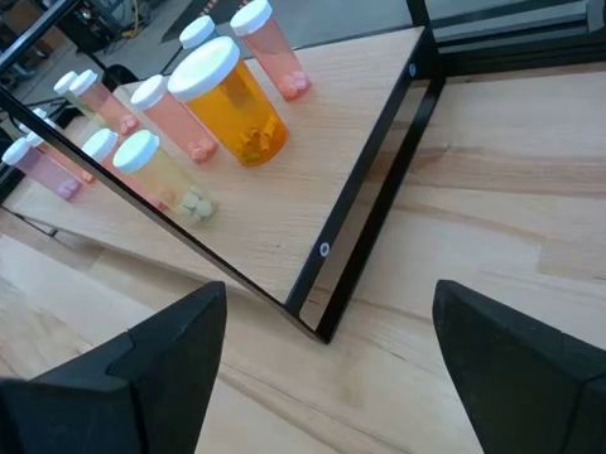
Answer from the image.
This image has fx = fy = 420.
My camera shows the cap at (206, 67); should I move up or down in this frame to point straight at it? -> Up.
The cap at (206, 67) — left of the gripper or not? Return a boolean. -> True
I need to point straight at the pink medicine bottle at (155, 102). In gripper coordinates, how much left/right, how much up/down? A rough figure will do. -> 85mm left, 39mm up.
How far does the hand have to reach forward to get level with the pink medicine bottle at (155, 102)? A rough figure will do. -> 150mm.
